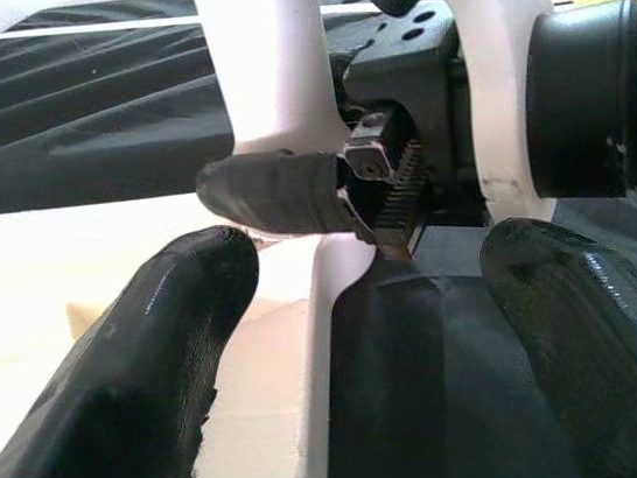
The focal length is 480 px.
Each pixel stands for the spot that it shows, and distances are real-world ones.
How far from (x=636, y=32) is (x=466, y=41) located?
1.29 inches

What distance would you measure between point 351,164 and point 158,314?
5.4 centimetres

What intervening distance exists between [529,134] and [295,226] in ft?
0.186

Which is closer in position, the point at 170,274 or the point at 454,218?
the point at 170,274

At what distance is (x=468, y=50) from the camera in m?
0.090

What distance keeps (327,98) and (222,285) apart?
7.0 centimetres

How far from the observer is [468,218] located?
0.112 metres

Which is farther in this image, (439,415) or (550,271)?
(439,415)

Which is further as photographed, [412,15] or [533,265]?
[412,15]

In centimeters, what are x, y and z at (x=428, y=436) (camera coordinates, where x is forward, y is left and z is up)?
(18.5, -4.3, -7.7)

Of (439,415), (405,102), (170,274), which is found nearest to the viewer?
(170,274)

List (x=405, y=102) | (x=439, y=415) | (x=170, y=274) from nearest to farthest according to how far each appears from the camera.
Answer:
(x=170, y=274) < (x=405, y=102) < (x=439, y=415)

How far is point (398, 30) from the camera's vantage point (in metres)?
0.109

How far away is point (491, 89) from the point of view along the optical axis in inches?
3.66

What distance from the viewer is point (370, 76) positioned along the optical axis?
10.4cm

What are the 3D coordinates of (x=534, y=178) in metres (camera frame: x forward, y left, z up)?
(0.099, -0.046, 0.013)

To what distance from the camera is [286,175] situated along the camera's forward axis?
0.112m

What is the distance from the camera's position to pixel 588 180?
3.72 inches

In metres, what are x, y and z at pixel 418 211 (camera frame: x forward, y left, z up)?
(0.107, -0.023, 0.006)

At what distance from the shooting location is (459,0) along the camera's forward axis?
0.085m

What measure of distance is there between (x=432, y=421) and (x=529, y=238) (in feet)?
0.428

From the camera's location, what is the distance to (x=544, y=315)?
0.248 feet

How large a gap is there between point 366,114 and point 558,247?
0.053 m
